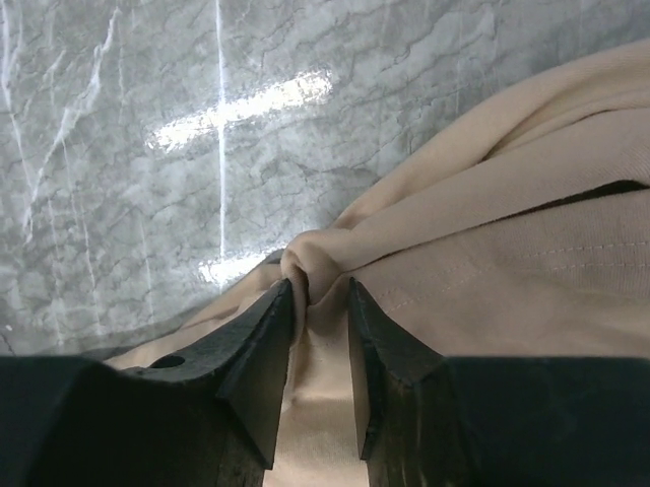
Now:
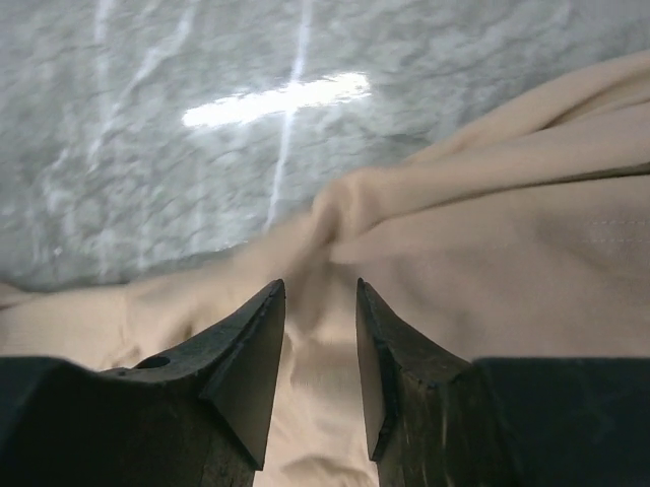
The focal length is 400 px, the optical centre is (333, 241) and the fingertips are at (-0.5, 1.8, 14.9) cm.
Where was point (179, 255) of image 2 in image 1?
[136, 316]
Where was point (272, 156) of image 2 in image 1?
[213, 205]
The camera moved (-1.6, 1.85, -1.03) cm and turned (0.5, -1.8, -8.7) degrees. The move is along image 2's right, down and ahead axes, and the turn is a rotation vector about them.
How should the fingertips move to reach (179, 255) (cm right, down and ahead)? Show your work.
In image 1: (136, 316)
Lens distortion: small
Without the rotation = (136, 316) rotated by (-0.5, 1.8, 8.7) degrees = (142, 289)
Shift in x = 142 − 179 = -37 px
Pixels from centre = 142 − 333 = -191 px
Depth = (focal length × move right − pixels from centre × move ahead) ÷ shift = (400 × (-1.6) − (-191) × (-1.03)) ÷ (-37) = (-640 − 196.73) ÷ (-37) = -836.73 ÷ (-37) = 22.6 cm
Right of the camera = (x − centre x) × depth ÷ focal length = (179 − 333) × 22.6 ÷ 400 = -8.7 cm
Down from the camera = (y − centre y) × depth ÷ focal length = (255 − 241) × 22.6 ÷ 400 = 0.8 cm
From the fingertips = (right, down, depth) − fingertips = (-8.7, 0.8, 22.6) − (-0.5, 1.8, 14.9) = (-8.2, -1.0, 7.7) cm
Would closing now pinch that exact spot? no
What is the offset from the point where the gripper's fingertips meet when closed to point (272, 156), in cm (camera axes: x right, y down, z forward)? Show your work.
In image 1: (213, 205)
Lens distortion: small
Without the rotation = (213, 205) rotated by (-0.5, 1.8, 8.7) degrees = (233, 192)
Shift in x = 233 − 272 = -39 px
Pixels from centre = 233 − 333 = -100 px
Depth = (focal length × move right − pixels from centre × move ahead) ÷ shift = (400 × (-1.6) − (-100) × (-1.03)) ÷ (-39) = (-640 − 103) ÷ (-39) = -743 ÷ (-39) = 19.1 cm
Right of the camera = (x − centre x) × depth ÷ focal length = (272 − 333) × 19.1 ÷ 400 = -2.9 cm
Down from the camera = (y − centre y) × depth ÷ focal length = (156 − 241) × 19.1 ÷ 400 = -4.1 cm
From the fingertips = (right, down, depth) − fingertips = (-2.9, -4.1, 19.1) − (-0.5, 1.8, 14.9) = (-2.4, -5.9, 4.2) cm
Would closing now pinch that exact spot? no
